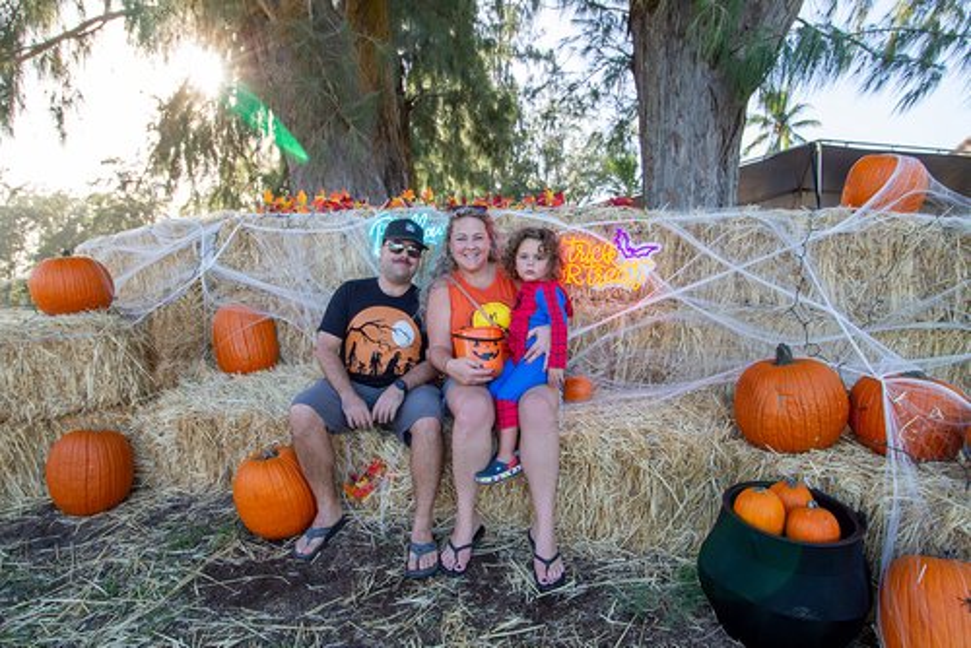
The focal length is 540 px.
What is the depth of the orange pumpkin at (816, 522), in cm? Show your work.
Endpoints: (785, 526), (840, 526)
True span ≈ 16.1 cm
Span in pixels = 840 - 785 = 55 px
Depth = focal length * true span / span in pixels = 540 * 16.1 / 55 = 158.1 cm
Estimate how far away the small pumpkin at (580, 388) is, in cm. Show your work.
Endpoints: (562, 388), (594, 388)
True span ≈ 15.3 cm
Span in pixels = 594 - 562 = 32 px
Depth = focal length * true span / span in pixels = 540 * 15.3 / 32 = 258.2 cm
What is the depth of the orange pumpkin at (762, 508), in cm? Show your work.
Endpoints: (733, 511), (786, 511)
True span ≈ 16.1 cm
Span in pixels = 786 - 733 = 53 px
Depth = focal length * true span / span in pixels = 540 * 16.1 / 53 = 164.0 cm
